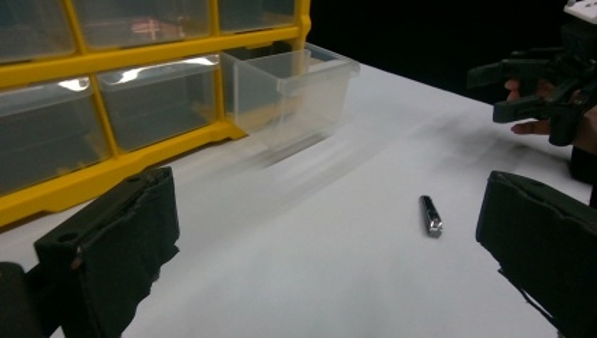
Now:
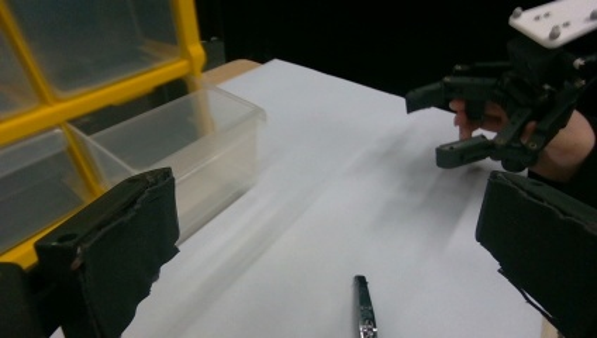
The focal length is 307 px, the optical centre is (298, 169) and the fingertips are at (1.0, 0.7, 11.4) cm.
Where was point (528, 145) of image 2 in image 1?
[574, 102]
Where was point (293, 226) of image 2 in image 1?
[367, 163]
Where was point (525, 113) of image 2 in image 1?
[573, 81]
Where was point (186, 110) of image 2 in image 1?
[287, 62]
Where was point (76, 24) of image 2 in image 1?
out of view
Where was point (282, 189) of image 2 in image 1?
[356, 140]
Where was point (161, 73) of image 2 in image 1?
[278, 32]
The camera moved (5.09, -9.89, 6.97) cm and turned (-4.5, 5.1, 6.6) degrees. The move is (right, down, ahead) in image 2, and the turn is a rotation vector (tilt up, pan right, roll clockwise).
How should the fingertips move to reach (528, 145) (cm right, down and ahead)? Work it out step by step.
Match in image 1: (574, 102)
Lens distortion: small
With the camera's turn undone = (574, 102) rotated by (4.5, -5.1, -6.6) degrees = (524, 53)
Shift in y = 53 - 145 = -92 px
Pixels from centre = 53 - 169 = -116 px
Depth = (focal length * move down - pixels from centre * move ahead) / shift = (307 * (-9.89) - (-116) * 6.97) / (-92) = (-3036.23 - (-808.52)) / (-92) = -2227.71 / (-92) = 24.2 cm
Right of the camera ~ 18.4 cm
Down from the camera ~ -1.9 cm
From the fingertips = (right, down, depth) - fingertips = (18.4, -1.9, 24.2) - (1.0, 0.7, 11.4) = (17.4, -2.6, 12.8) cm
Between the fingers? no
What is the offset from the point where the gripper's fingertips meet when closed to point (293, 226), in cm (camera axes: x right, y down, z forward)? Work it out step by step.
Match in image 1: (367, 163)
Lens distortion: small
With the camera's turn undone = (367, 163) rotated by (4.5, -5.1, -6.6) degrees = (337, 133)
Shift in y = 133 - 226 = -93 px
Pixels from centre = 133 - 169 = -36 px
Depth = (focal length * move down - pixels from centre * move ahead) / shift = (307 * (-9.89) - (-36) * 6.97) / (-93) = (-3036.23 - (-250.92)) / (-93) = -2785.31 / (-93) = 29.9 cm
Right of the camera = (x - centre x) * depth / focal length = (293 - 298) * 29.9 / 307 = -0.5 cm
Down from the camera = (y - centre y) * depth / focal length = (226 - 169) * 29.9 / 307 = 5.6 cm
From the fingertips = (right, down, depth) - fingertips = (-0.5, 5.6, 29.9) - (1.0, 0.7, 11.4) = (-1.5, 4.9, 18.5) cm
Between the fingers? no
